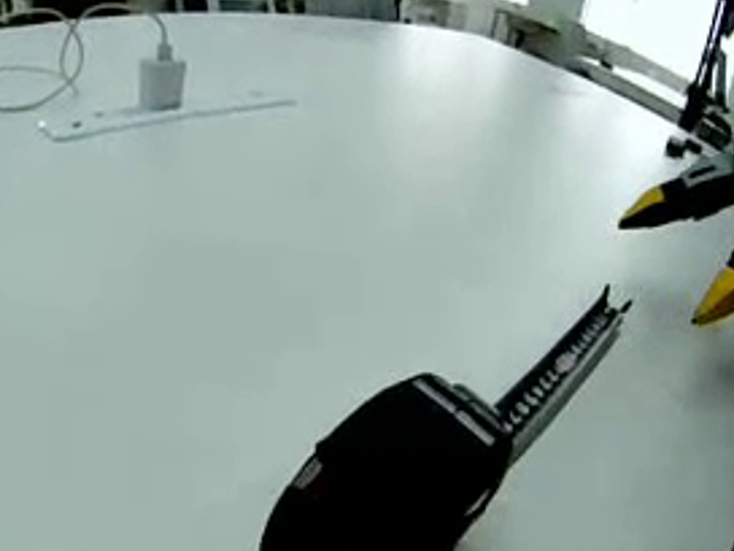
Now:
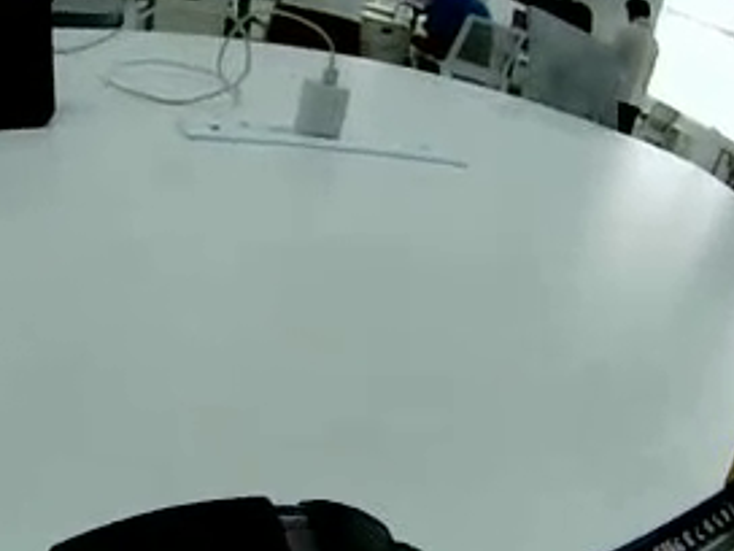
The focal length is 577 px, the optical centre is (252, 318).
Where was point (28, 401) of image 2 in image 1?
[92, 403]
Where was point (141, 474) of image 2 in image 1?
[210, 422]
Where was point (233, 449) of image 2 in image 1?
[258, 382]
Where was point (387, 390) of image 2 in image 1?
[330, 307]
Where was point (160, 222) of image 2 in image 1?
[88, 225]
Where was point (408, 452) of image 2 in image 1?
[367, 345]
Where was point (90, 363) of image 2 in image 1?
[117, 357]
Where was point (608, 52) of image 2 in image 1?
out of view
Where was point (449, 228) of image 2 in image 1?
[306, 164]
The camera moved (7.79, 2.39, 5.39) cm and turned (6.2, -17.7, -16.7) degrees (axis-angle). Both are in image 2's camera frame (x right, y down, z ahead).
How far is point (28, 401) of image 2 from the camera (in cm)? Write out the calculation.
In image 1: (92, 403)
Lens distortion: too large to triangulate
Depth by eye ≈ 20.2 cm
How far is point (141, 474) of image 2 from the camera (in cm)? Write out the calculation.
In image 1: (210, 422)
Lens distortion: small
Without the rotation = (210, 422) rotated by (-6.2, 17.7, 16.7) degrees = (350, 499)
Shift in x = 350 - 141 = 209 px
Pixels from centre = 350 - 252 = 98 px
Depth = (focal length × move right - pixels from centre × move ahead) / shift = (577 × 7.79 - 98 × 5.39) / 209 = (4494.83 - 528.22) / 209 = 3966.61 / 209 = 19.0 cm
